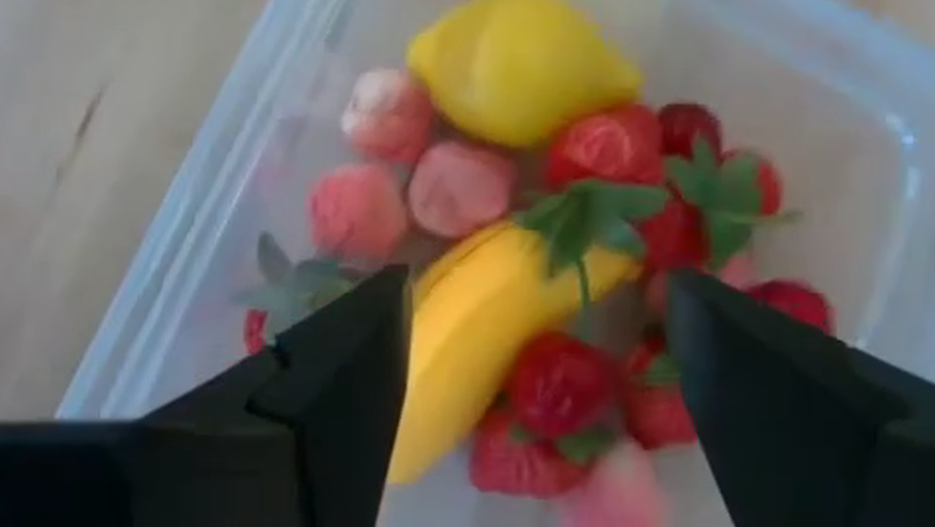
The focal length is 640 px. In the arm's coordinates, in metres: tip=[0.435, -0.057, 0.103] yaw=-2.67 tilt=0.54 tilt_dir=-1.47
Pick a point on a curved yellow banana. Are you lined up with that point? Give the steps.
Curved yellow banana: pixel (492, 301)
Spot straight below the gripper: (478, 288)
Gap right in the image ≈ 0.004 m
Gap up in the image ≈ -0.004 m
Image right, in the arm's axes = (cos(yaw), sin(yaw)) = (cos(-2.67), sin(-2.67)) = (-0.891, -0.454)
Image up, in the arm's axes = (-sin(yaw), cos(yaw)) = (0.454, -0.891)
Move = gap right · image right + gap up · image up = 0.004 · (-0.891, -0.454) + (-0.004) · (0.454, -0.891) = (-0.005, 0.002) m
Goal = tip + move = (0.435, -0.057) + (-0.005, 0.002) = (0.430, -0.055) m
Distance to move = √((-0.005)² + 0.002²) = 0.005 m
Lined up (within 0.02 m)? 0.005 < 0.02, so yes
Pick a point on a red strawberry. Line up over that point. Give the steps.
Red strawberry: pixel (562, 380)
Spot straight below the gripper: (478, 288)
Gap right in the image ≈ 0.021 m
Gap up in the image ≈ -0.023 m
Image right, in the arm's axes = (cos(yaw), sin(yaw)) = (cos(-2.67), sin(-2.67)) = (-0.891, -0.454)
Image up, in the arm's axes = (-sin(yaw), cos(yaw)) = (0.454, -0.891)
Move = gap right · image right + gap up · image up = 0.021 · (-0.891, -0.454) + (-0.023) · (0.454, -0.891) = (-0.029, 0.011) m
Goal = tip + move = (0.435, -0.057) + (-0.029, 0.011) = (0.406, -0.046) m
Distance to move = √((-0.029)² + 0.011²) = 0.031 m
Lined up already (within 0.02 m)? 0.031 ≥ 0.02, so no
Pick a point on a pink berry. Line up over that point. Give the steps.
Pink berry: pixel (356, 211)
Spot straight below the gripper: (478, 288)
Gap right in the image ≈ -0.030 m
Gap up in the image ≈ 0.020 m
Image right, in the arm's axes = (cos(yaw), sin(yaw)) = (cos(-2.67), sin(-2.67)) = (-0.891, -0.454)
Image up, in the arm's axes = (-sin(yaw), cos(yaw)) = (0.454, -0.891)
Move = gap right · image right + gap up · image up = -0.030 · (-0.891, -0.454) + 0.020 · (0.454, -0.891) = (0.036, -0.004) m
Goal = tip + move = (0.435, -0.057) + (0.036, -0.004) = (0.471, -0.061) m
Distance to move = √(0.036² + (-0.004)²) = 0.036 m
Lined up already (within 0.02 m)? 0.036 ≥ 0.02, so no
